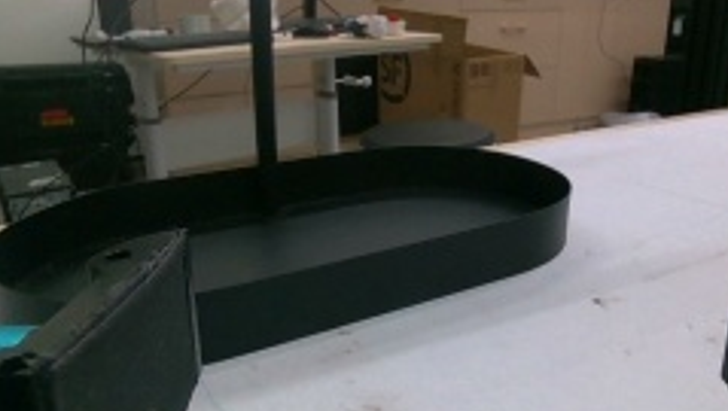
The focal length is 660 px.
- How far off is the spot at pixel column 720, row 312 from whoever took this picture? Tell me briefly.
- It's about 28.1 cm away.
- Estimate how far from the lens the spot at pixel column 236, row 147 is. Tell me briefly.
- It's roughly 201.1 cm from the lens.
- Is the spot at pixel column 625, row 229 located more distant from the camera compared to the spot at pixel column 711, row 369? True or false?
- True
